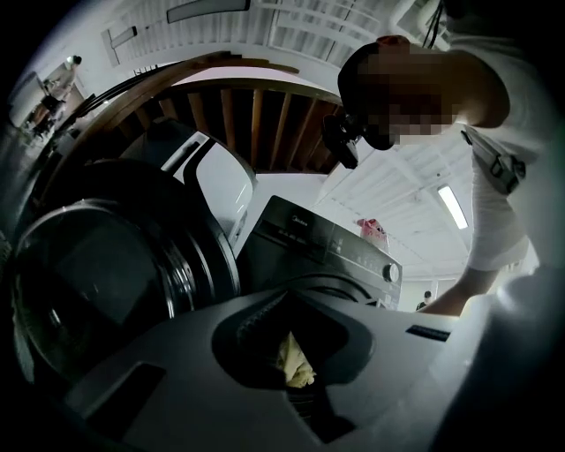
Tell me how far into the scene the point at (x=325, y=192) sits, measured from the camera. Give it in m. No need to be exact. Reply in plain English. Answer: I'd estimate 2.4 m.
In terms of distance to the camera, which is greater: the point at (x=179, y=161) or the point at (x=286, y=184)? Reply in plain English. Answer: I think the point at (x=286, y=184).
Which of the two, the point at (x=378, y=278) or the point at (x=401, y=242), is further from the camera? Reply in plain English. Answer: The point at (x=401, y=242) is the farther one.
Range to the point at (x=325, y=211) (m)? No need to be exact. Reply in plain English. Answer: 3.3 m or so.
Give me the range from the camera to the point at (x=357, y=176). Give it in m. No need to be exact. Reply in plain English. Answer: Somewhere near 2.0 m.
Checking: how far is the point at (x=401, y=242) from the point at (x=325, y=211) (m)? No need to be exact. Reply in plain English. Answer: I get 2.5 m.
